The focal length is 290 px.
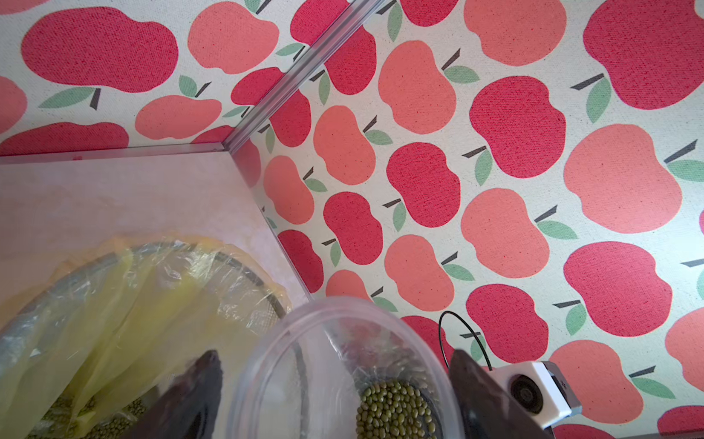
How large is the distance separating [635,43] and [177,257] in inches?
28.36

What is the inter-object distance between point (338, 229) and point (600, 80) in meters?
0.585

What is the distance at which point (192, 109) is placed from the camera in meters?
0.576

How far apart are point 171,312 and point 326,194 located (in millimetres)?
514

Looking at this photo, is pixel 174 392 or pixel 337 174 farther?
pixel 337 174

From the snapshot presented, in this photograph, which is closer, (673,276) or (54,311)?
(54,311)

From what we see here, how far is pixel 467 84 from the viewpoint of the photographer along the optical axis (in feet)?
1.881

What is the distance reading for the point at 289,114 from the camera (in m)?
0.724

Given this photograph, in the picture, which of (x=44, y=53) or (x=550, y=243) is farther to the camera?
(x=550, y=243)

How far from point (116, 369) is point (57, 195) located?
0.294 m

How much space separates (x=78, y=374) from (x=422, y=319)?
0.644m

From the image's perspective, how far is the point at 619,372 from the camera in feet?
2.038

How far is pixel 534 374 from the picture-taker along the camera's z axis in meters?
0.193

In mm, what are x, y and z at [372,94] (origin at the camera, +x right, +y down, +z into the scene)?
(45, -269, 641)

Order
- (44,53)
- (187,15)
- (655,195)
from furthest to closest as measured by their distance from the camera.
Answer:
(655,195)
(187,15)
(44,53)

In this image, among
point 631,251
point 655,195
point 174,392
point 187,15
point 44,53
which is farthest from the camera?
point 631,251

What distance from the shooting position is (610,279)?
22.73 inches

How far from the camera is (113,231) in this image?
44.4 cm

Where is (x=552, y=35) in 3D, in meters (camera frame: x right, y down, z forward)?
(0.355, -0.307, 0.510)

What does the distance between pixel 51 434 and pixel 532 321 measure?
78.5 cm

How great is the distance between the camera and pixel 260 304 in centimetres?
29.4

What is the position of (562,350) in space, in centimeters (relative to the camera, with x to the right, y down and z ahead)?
(44.0, 25.5, 64.4)

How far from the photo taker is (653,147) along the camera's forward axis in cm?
50.4
